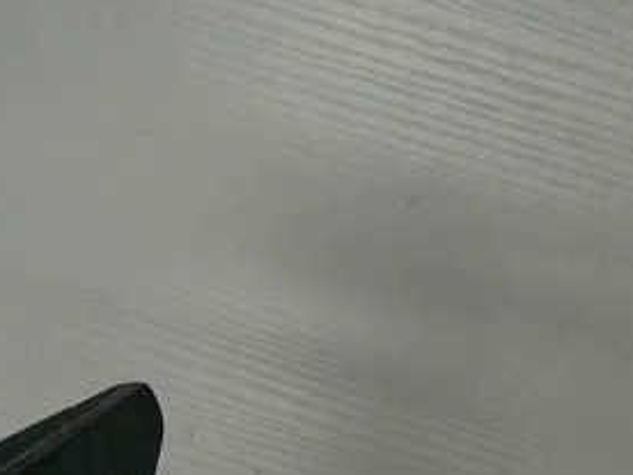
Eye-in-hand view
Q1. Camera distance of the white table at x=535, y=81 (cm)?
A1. The distance from the camera to the white table at x=535, y=81 is 27.0 centimetres.

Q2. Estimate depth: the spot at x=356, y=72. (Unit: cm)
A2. The estimated depth of the spot at x=356, y=72 from the camera is 27.7 centimetres.

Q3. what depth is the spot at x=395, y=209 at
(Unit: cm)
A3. Relative to the camera, the spot at x=395, y=209 sits at a depth of 27.9 centimetres.

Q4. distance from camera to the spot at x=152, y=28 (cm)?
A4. The spot at x=152, y=28 appears at a camera distance of 28.4 centimetres.

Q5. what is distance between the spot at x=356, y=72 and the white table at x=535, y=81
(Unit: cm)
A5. A string stretched from the spot at x=356, y=72 to the white table at x=535, y=81 would measure 5.4 centimetres.

